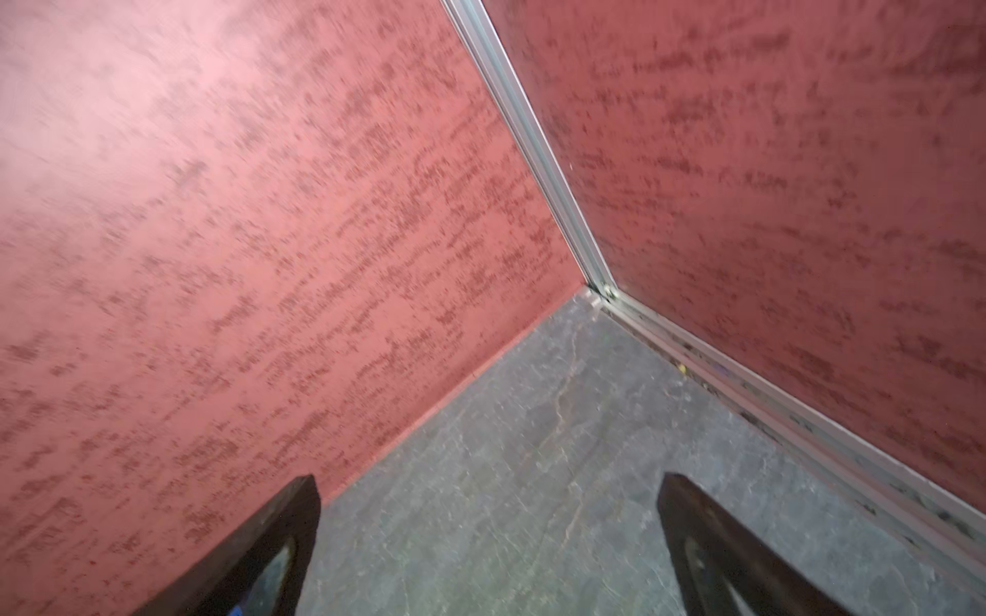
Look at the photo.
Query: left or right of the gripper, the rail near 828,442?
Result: right
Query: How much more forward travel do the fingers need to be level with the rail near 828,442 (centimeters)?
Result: 18.0
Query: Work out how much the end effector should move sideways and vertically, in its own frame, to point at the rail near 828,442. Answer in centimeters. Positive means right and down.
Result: 32.5, 17.3
